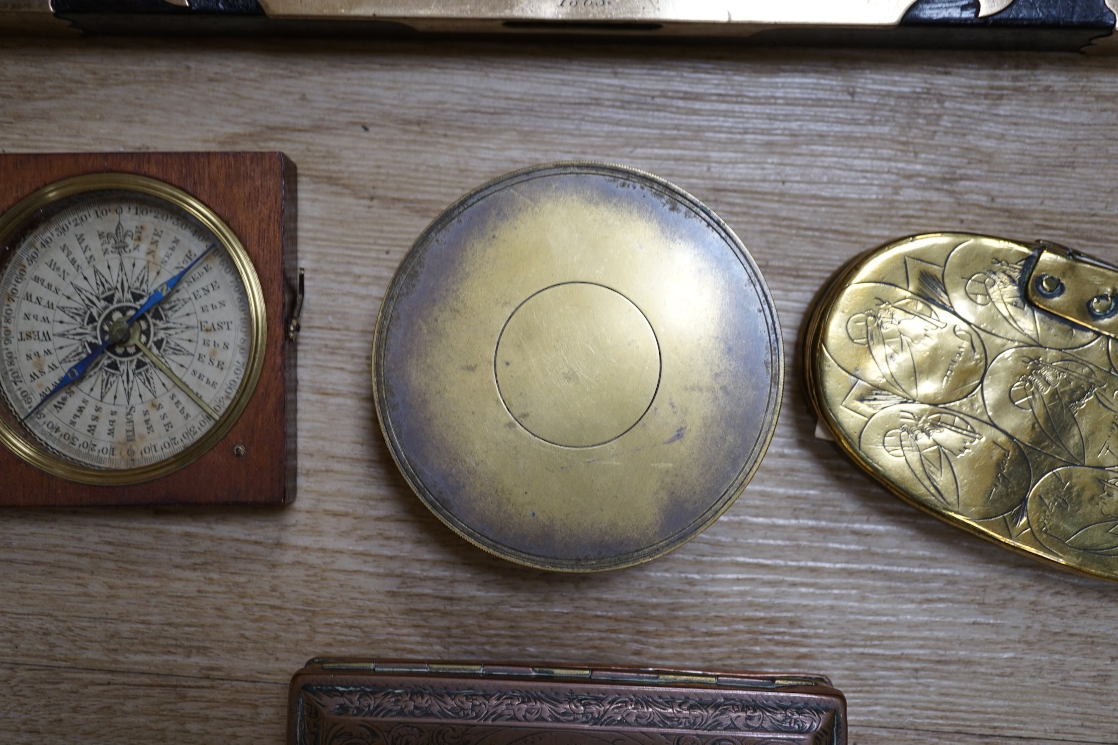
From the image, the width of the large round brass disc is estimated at 0.078 m.
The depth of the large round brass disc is 0.166 m.
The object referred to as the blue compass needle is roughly 0.052 m long.
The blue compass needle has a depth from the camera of 0.173 m.
